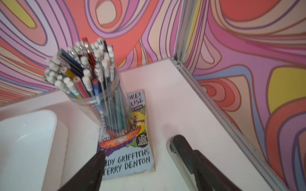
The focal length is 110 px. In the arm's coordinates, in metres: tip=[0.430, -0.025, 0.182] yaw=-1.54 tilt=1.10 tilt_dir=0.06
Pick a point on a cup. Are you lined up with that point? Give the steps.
Cup: at (112, 115)
Spot straight below the gripper: (150, 168)
Offset right in the picture ≈ -0.065 m
Offset up in the picture ≈ 0.072 m
Picture right, in the arm's axes = (cos(yaw), sin(yaw)) = (cos(-1.54), sin(-1.54)) = (0.031, -1.000)
Picture up, in the arm's axes = (-sin(yaw), cos(yaw)) = (1.000, 0.031)
Move = offset right · picture right + offset up · picture up = -0.065 · (0.031, -1.000) + 0.072 · (1.000, 0.031) = (0.070, 0.067) m
Target = tip + move = (0.430, -0.025) + (0.070, 0.067) = (0.500, 0.042) m
Distance to move = √(0.070² + 0.067²) = 0.097 m
Lined up (within 0.02 m)? 0.097 ≥ 0.02, so no
